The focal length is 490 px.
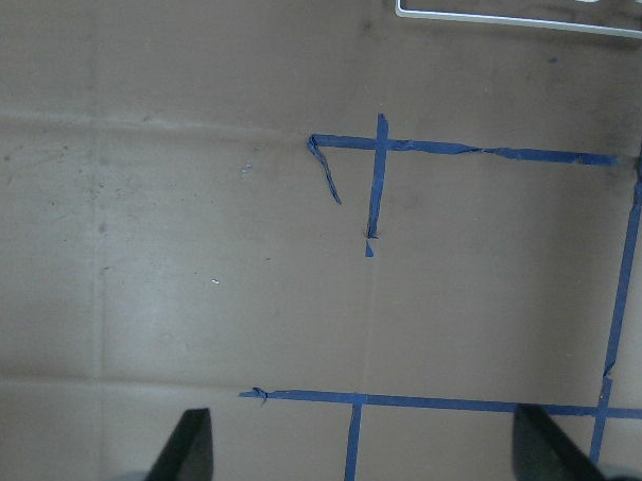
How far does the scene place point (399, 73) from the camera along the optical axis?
431 millimetres

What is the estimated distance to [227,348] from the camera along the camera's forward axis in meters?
0.467

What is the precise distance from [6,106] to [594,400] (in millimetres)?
609

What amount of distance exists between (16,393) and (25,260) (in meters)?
0.131

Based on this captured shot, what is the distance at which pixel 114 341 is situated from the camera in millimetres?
464

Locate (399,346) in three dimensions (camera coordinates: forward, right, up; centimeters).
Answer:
(46.9, 7.5, -10.1)

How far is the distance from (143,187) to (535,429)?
392 mm

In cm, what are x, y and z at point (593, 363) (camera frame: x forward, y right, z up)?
(47.5, 26.4, -11.9)

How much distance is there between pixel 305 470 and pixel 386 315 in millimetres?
176

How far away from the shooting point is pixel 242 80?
430 mm

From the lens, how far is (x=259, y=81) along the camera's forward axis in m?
0.430

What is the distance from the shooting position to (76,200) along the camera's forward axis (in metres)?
0.443

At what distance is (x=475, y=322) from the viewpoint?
1.532 ft

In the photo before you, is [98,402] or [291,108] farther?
[98,402]

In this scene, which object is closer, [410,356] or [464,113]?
[464,113]

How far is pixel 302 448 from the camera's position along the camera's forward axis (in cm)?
48.4

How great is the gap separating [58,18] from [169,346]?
30.4cm

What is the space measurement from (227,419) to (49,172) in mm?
281

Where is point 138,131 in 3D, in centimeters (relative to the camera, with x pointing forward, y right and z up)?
(43.5, -16.1, 9.6)

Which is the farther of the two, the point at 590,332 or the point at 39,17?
the point at 590,332

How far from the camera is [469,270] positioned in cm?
45.9
